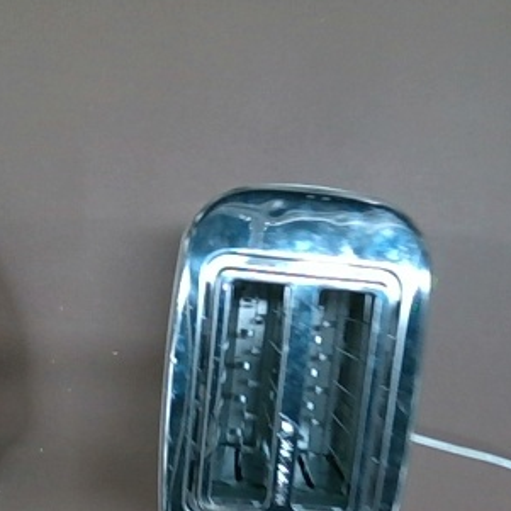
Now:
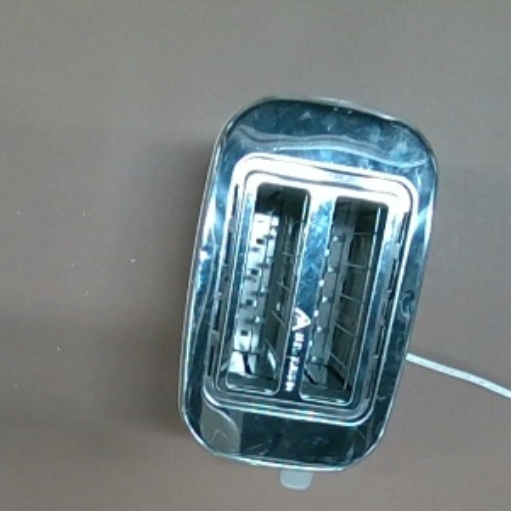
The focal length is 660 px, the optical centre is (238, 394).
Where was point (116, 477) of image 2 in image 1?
out of view
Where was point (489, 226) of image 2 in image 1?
[495, 295]
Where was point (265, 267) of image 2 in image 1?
[253, 356]
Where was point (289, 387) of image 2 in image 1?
[280, 501]
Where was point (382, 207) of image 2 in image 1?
[370, 296]
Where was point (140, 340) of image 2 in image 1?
[126, 436]
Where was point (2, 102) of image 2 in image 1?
out of view
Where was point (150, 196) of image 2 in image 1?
[129, 285]
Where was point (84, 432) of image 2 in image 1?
out of view
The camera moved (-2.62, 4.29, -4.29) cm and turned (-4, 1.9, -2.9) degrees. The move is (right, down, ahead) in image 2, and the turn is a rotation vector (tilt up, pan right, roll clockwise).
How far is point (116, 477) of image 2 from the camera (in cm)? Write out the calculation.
Match in image 1: out of view, so can't triangulate
Depth ≈ 65.8 cm
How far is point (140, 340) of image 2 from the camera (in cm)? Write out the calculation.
Match in image 1: (126, 436)
Lens distortion: small
Without the rotation = (126, 436) rotated by (4, -1.9, 2.9) degrees = (103, 384)
Disparity in y = 384 − 340 = 44 px
Pixels from centre = 384 − 394 = -10 px
Depth = (focal length × move down − pixels from centre × move ahead) / disparity = (660 × 4.29 − (-10) × (-4.29)) / 44 = (2831.4 − 42.9) / 44 = 2788.5 / 44 = 63.4 cm
